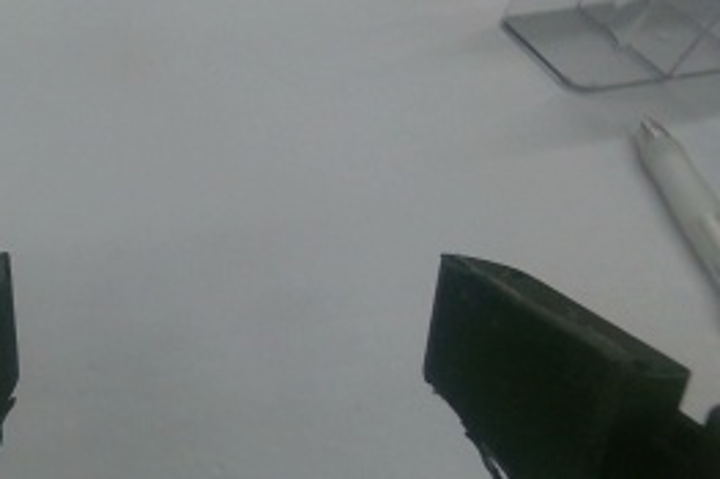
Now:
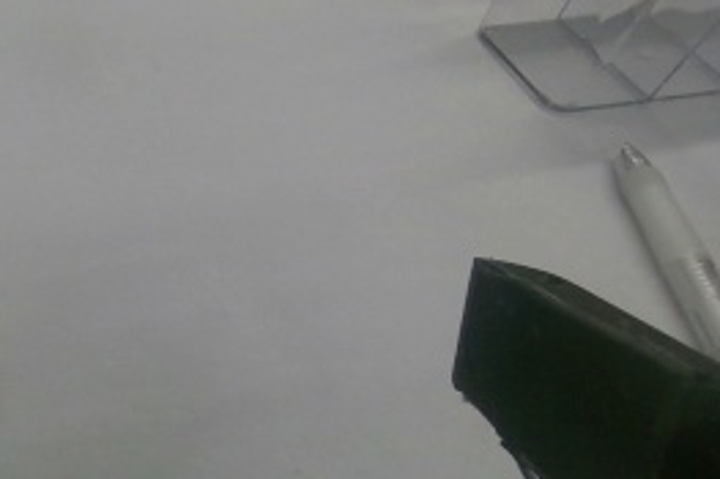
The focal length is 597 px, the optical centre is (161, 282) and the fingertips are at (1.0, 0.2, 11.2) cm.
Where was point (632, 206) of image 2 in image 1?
[654, 174]
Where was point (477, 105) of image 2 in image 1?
[503, 89]
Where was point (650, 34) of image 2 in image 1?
[665, 16]
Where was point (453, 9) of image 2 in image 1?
[477, 2]
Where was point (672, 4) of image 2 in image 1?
out of view
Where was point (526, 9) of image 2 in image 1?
out of view
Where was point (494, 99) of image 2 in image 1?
[517, 84]
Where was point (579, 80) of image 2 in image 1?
[599, 62]
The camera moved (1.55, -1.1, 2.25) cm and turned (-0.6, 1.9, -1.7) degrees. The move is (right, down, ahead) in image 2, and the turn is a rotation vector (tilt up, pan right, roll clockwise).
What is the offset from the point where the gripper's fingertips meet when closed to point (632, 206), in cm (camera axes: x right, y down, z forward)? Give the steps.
In image 1: (654, 174)
Lens distortion: small
Without the rotation = (654, 174) rotated by (0.6, -1.9, 1.7) degrees = (625, 184)
Shift in y = 184 − 206 = -22 px
Pixels from centre = 184 − 282 = -98 px
Depth = (focal length × move down − pixels from centre × move ahead) ÷ shift = (597 × (-1.1) − (-98) × 2.25) ÷ (-22) = (-656.7 − (-220.5)) ÷ (-22) = -436.2 ÷ (-22) = 19.8 cm
Right of the camera ≈ 15.8 cm
Down from the camera ≈ -2.6 cm
From the fingertips = (right, down, depth) − fingertips = (15.8, -2.6, 19.8) − (1.0, 0.2, 11.2) = (14.8, -2.8, 8.6) cm
If I closed now, would that point be between the fingertips? no
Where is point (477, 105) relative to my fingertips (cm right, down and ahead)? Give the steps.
In image 1: (503, 89)
Lens distortion: small
Without the rotation = (503, 89) rotated by (0.6, -1.9, 1.7) degrees = (484, 95)
Shift in y = 95 − 105 = -10 px
Pixels from centre = 95 − 282 = -187 px
Depth = (focal length × move down − pixels from centre × move ahead) ÷ shift = (597 × (-1.1) − (-187) × 2.25) ÷ (-10) = (-656.7 − (-420.75)) ÷ (-10) = -235.95 ÷ (-10) = 23.6 cm
Right of the camera = (x − centre x) × depth ÷ focal length = (477 − 161) × 23.6 ÷ 597 = 12.5 cm
Down from the camera = (y − centre y) × depth ÷ focal length = (105 − 282) × 23.6 ÷ 597 = -7.0 cm
From the fingertips = (right, down, depth) − fingertips = (12.5, -7.0, 23.6) − (1.0, 0.2, 11.2) = (11.5, -7.2, 12.4) cm
If I closed now, would that point be between the fingertips? no
